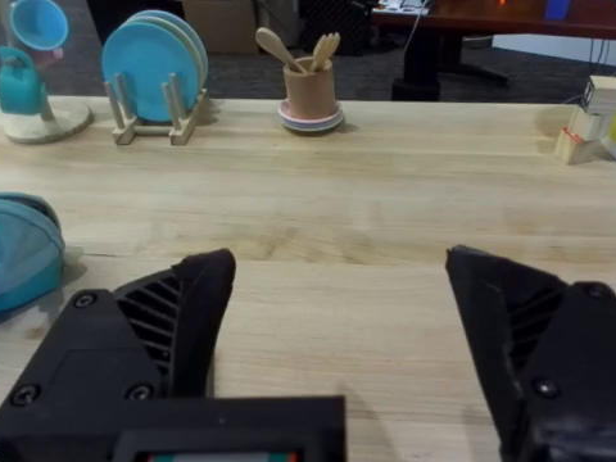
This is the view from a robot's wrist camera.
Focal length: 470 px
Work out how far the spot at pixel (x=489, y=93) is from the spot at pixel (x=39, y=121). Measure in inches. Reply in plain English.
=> Around 88.0 inches, point to point.
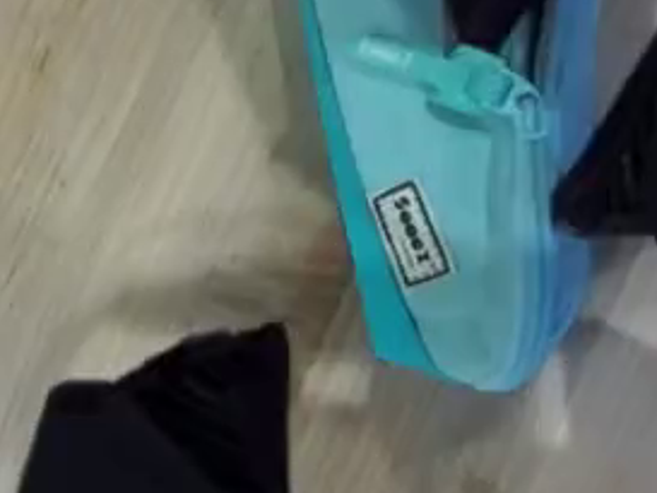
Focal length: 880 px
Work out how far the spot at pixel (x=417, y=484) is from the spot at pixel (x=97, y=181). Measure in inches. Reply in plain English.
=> Around 6.6 inches, point to point.
